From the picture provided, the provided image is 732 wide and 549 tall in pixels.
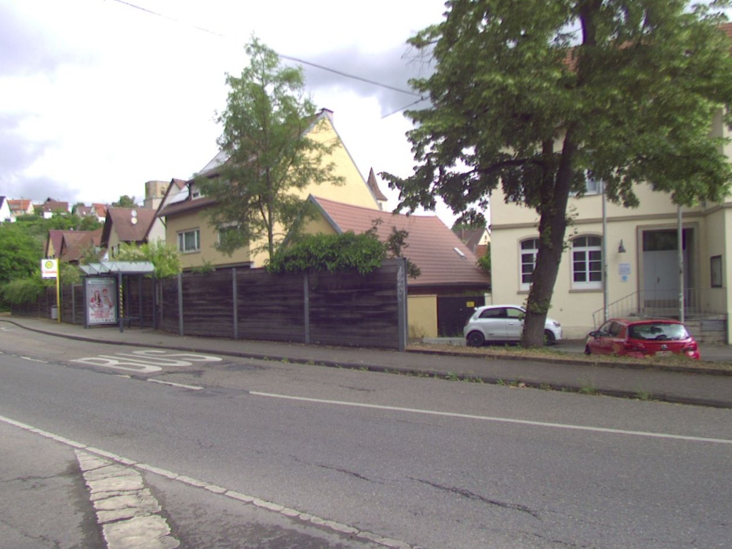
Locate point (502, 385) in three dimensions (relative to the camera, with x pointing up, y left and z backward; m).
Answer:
(-1.71, -2.13, -9.52)

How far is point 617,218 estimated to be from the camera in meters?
24.3

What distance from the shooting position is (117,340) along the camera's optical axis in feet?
61.7

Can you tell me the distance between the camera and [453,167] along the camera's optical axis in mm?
15884

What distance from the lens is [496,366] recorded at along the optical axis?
1101cm

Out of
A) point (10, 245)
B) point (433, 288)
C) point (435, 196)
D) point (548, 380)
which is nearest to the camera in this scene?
point (548, 380)

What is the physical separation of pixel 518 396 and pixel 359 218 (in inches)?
923

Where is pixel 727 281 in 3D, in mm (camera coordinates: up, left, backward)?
(-257, -12017, -21260)

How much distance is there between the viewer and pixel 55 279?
1199 inches

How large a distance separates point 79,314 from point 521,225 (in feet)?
69.1

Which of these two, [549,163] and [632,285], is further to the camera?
[632,285]

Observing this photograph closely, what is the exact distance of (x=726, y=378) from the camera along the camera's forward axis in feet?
30.1

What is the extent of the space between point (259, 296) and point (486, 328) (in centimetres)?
1020

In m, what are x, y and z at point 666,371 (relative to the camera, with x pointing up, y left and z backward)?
(-1.53, -4.80, -10.06)

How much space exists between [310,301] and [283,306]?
98 centimetres

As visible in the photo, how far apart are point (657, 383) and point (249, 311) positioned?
36.1ft

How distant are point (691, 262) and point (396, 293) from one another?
15.8 metres

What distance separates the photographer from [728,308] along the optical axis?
840 inches

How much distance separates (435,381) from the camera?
1007cm

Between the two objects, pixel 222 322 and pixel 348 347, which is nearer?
pixel 348 347

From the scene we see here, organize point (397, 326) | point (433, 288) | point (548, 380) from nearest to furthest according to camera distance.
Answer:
point (548, 380)
point (397, 326)
point (433, 288)

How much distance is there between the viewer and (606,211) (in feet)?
72.2

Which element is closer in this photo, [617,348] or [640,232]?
[617,348]
